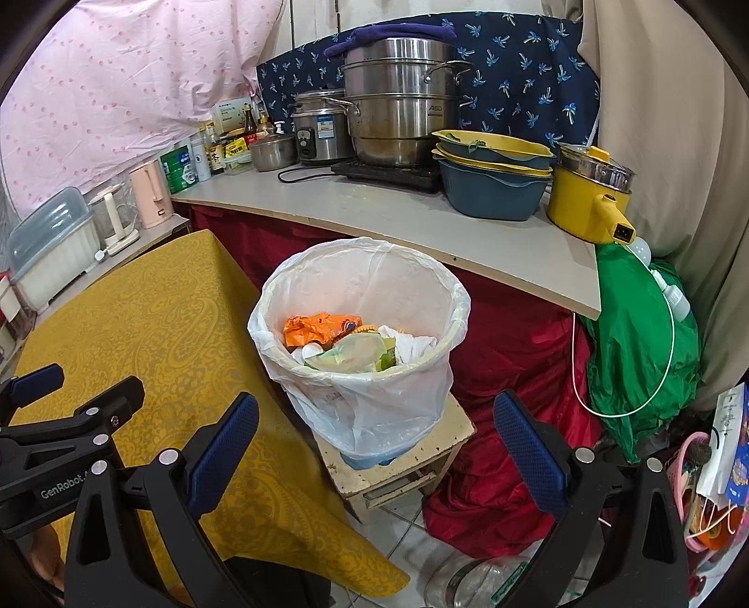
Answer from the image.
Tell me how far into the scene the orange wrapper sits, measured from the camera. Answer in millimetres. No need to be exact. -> 345
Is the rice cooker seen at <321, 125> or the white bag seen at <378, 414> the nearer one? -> white bag
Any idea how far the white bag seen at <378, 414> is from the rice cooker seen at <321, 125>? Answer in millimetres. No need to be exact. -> 822
